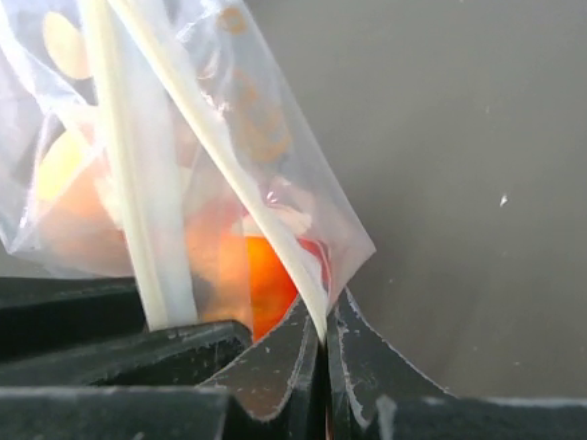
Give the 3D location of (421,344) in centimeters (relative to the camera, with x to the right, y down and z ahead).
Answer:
(6.1, 5.9, 24.5)

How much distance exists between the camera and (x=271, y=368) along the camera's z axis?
8.6cm

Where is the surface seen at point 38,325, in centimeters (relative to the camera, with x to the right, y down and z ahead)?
(-7.2, 3.0, 15.5)

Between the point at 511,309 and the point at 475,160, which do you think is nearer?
the point at 511,309

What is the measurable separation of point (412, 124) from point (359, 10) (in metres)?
0.135

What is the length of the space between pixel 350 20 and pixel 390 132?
126 mm

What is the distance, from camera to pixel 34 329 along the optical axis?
0.155 metres

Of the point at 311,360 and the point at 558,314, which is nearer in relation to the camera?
the point at 311,360

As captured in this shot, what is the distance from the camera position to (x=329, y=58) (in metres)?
0.392

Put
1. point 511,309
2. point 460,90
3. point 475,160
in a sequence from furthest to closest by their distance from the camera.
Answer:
point 460,90
point 475,160
point 511,309

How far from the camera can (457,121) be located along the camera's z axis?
0.293 m

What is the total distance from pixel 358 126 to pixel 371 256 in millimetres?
97

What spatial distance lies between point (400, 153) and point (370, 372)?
23.9cm

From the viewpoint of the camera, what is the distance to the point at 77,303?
15.9 cm

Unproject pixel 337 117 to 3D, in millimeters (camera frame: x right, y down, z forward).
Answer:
(30, -70, 356)

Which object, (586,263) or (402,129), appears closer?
(586,263)

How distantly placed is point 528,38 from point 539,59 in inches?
0.77

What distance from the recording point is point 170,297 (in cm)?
16.1

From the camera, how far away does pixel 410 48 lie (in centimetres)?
34.4

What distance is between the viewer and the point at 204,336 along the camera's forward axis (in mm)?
150

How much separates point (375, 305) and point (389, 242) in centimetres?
3.6

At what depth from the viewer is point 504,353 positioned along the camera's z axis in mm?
219

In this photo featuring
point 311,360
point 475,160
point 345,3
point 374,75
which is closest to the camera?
point 311,360
